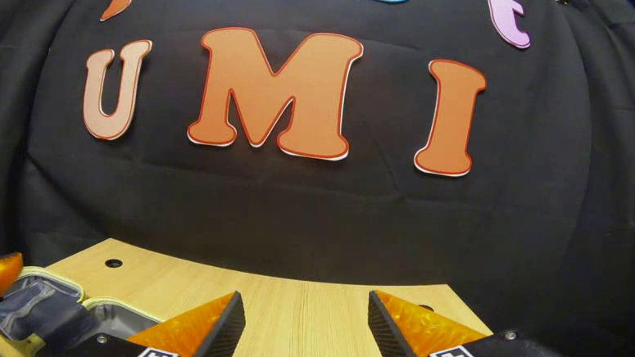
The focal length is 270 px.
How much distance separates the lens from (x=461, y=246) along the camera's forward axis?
0.62m

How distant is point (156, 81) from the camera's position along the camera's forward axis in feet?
1.66

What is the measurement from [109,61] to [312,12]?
567mm

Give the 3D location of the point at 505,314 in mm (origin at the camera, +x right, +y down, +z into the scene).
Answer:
(750, 602, 698)

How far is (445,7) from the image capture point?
1.542ft

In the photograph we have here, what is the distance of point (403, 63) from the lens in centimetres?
50.6

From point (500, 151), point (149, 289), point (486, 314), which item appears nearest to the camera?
point (149, 289)

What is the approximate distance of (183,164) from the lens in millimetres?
555

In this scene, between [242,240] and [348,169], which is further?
[242,240]

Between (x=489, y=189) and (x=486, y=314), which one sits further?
(x=486, y=314)

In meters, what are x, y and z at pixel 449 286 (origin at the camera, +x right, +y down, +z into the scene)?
(0.406, 0.371, 0.671)

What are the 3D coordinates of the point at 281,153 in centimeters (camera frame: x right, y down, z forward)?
(-7.5, -6.0, 54.6)

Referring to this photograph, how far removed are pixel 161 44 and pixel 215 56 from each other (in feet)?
0.58

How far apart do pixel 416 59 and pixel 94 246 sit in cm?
104.5

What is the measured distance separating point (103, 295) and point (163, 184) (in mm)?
354

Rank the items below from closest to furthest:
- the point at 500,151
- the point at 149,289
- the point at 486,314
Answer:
1. the point at 149,289
2. the point at 500,151
3. the point at 486,314

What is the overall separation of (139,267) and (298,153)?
0.55 m

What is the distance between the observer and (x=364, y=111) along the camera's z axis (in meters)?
0.53

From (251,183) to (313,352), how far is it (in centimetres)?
42.6

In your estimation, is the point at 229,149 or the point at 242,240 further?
the point at 242,240

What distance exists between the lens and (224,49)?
49.2cm

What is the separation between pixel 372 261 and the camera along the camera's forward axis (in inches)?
25.28

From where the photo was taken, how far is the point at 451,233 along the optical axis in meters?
0.61
